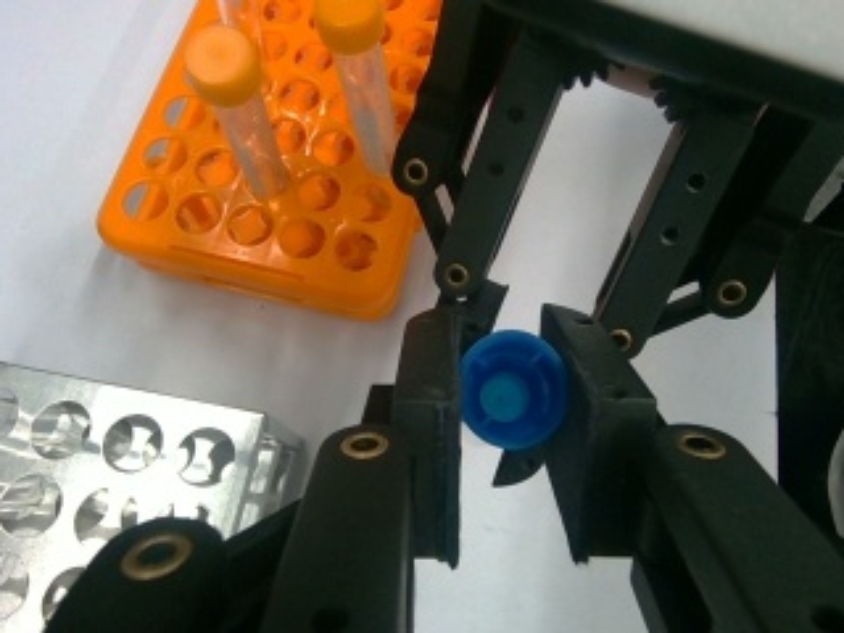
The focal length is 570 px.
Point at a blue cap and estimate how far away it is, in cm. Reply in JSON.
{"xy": [512, 373], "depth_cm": 8.4}
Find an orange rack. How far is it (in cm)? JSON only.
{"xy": [312, 246], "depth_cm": 23.9}
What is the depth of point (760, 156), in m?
0.100
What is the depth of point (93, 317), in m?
0.266
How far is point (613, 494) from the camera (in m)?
0.078
